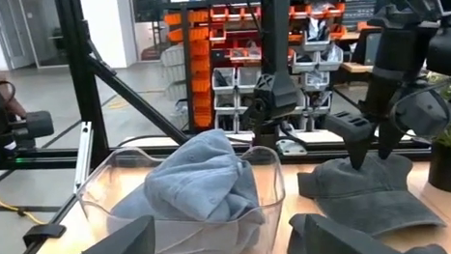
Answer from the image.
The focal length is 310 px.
**Would the hat @ (364, 197) have to move leftward in the picture to reach its centre?**
yes

**Would pulling the brim @ (381, 211) to the right bring it closer to the centre of the photo?**
no

